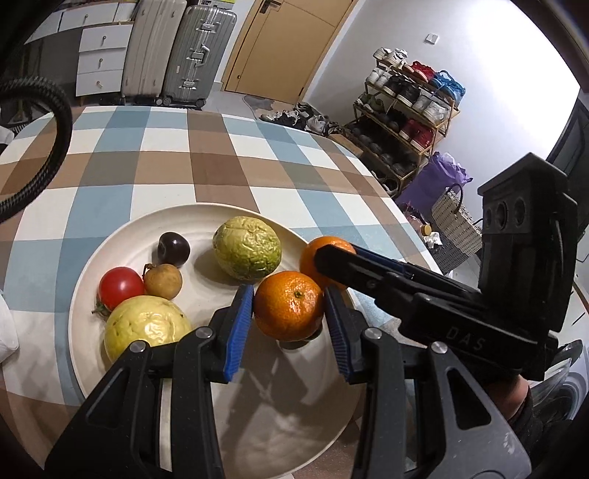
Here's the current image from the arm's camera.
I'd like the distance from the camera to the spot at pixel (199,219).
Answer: approximately 17 cm
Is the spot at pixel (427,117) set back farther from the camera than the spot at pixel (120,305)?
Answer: yes
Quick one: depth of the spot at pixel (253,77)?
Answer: approximately 179 cm
